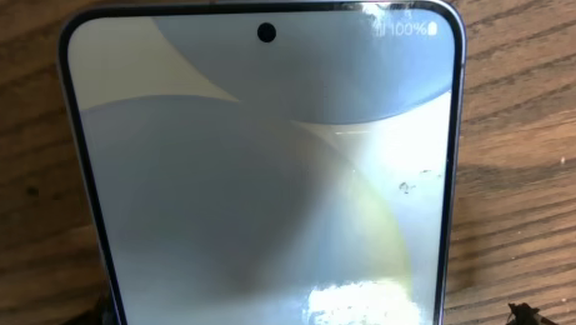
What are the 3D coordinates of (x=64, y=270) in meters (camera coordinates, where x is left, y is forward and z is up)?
(0.052, 0.096, -0.025)

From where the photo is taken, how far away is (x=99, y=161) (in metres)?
0.084

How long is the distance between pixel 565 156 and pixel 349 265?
5.9cm

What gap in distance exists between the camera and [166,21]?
3.03 inches

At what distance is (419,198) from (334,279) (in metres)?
0.027

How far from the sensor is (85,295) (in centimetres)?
9.8

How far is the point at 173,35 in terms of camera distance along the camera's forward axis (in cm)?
7.7

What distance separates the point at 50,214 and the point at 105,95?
0.032 meters

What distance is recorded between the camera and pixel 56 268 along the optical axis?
0.316ft

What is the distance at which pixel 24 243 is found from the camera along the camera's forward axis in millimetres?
94

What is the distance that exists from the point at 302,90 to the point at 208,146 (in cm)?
2.2

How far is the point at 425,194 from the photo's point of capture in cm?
8.8

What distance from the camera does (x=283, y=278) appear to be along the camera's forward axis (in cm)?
9.2

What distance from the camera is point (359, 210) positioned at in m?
0.088

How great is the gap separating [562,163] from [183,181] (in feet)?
0.291

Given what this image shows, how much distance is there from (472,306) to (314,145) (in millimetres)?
65

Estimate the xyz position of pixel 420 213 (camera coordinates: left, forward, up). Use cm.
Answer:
(-3.0, 8.9, -1.1)

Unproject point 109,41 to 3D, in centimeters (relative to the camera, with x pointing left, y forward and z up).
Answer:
(3.2, 7.8, 2.2)
